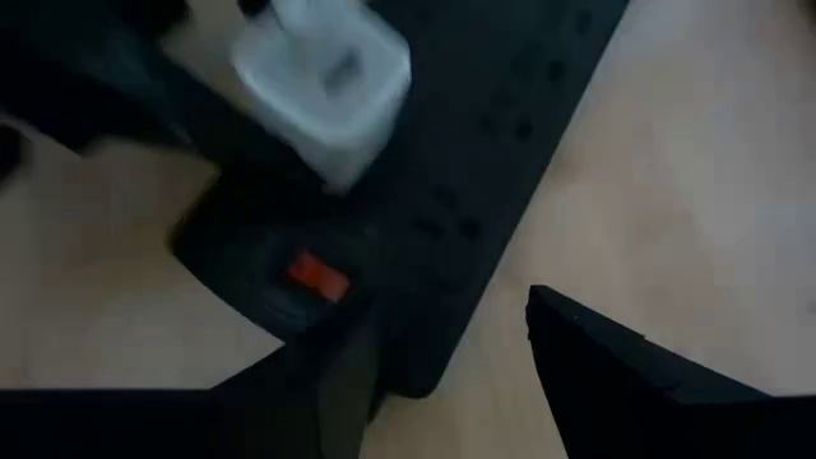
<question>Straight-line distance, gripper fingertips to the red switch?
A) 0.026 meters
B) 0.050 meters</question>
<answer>B)</answer>
